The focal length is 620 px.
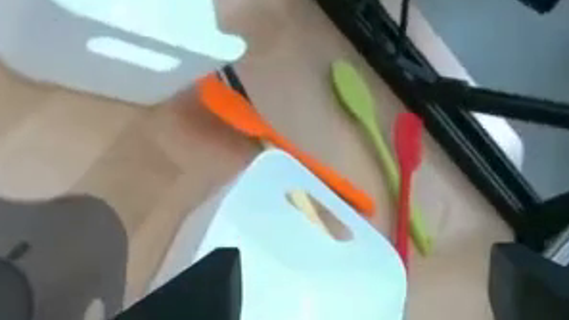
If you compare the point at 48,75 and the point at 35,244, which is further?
the point at 48,75

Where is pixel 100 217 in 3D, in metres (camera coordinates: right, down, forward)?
(-0.084, 0.026, 0.287)

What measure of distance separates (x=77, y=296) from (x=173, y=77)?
0.490ft

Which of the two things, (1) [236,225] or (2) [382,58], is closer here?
(1) [236,225]

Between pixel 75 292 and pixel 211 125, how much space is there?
18.9 centimetres

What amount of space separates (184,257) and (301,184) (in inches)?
3.43

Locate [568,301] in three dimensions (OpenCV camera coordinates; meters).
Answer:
(0.037, 0.018, 0.079)

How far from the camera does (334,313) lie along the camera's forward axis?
1.446 ft

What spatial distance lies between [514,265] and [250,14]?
495 mm

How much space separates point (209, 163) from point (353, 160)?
0.566 ft

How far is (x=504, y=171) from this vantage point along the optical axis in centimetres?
75.7

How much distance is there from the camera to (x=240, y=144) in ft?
1.595

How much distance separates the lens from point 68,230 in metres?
0.304

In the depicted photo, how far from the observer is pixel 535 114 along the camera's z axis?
0.643m

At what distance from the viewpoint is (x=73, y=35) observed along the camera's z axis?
13.29 inches

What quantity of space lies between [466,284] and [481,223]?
99mm

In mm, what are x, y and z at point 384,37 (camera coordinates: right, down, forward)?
(108, -133, 670)

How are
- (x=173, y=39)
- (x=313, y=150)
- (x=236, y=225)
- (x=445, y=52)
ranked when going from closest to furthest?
(x=173, y=39) < (x=236, y=225) < (x=313, y=150) < (x=445, y=52)

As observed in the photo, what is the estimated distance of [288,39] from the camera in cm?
58.9

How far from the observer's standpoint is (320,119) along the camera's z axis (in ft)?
1.873

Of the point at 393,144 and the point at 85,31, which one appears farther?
the point at 393,144

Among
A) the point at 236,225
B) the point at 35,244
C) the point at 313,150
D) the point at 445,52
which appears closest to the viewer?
the point at 35,244

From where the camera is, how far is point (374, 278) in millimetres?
423
